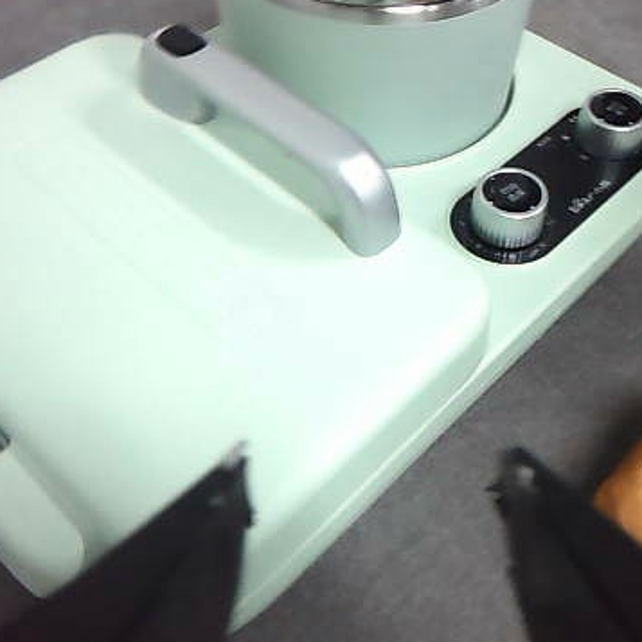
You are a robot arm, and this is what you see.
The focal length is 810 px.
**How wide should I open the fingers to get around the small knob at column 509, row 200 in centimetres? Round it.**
3

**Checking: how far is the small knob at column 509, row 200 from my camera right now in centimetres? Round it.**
36

